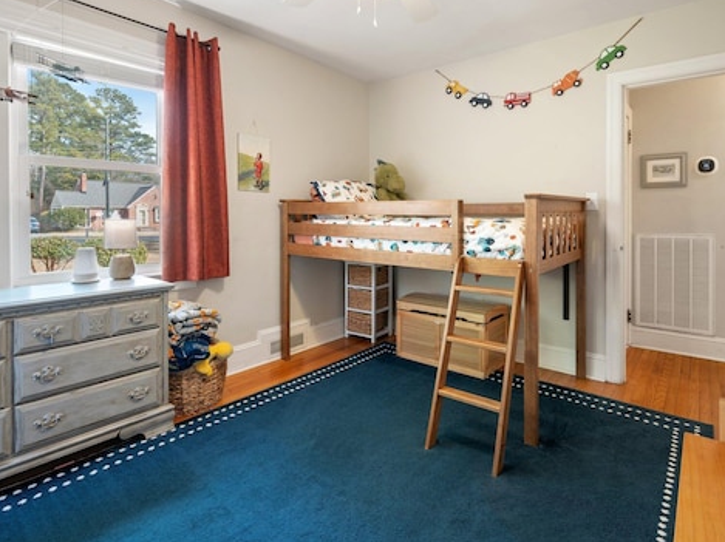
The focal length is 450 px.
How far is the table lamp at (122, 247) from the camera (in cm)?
233.0
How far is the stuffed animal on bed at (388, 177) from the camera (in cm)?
391.8
